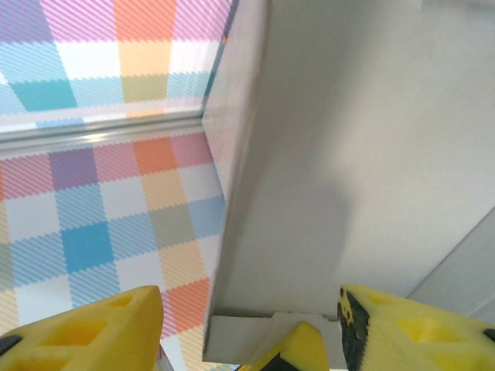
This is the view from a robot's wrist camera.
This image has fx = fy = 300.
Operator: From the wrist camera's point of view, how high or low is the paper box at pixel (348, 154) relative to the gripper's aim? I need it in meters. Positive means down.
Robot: -0.03
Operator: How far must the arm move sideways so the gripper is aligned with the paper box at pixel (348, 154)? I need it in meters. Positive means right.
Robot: 0.04
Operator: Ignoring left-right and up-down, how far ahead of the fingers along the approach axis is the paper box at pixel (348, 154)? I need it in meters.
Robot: 0.05
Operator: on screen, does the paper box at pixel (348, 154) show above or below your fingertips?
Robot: above
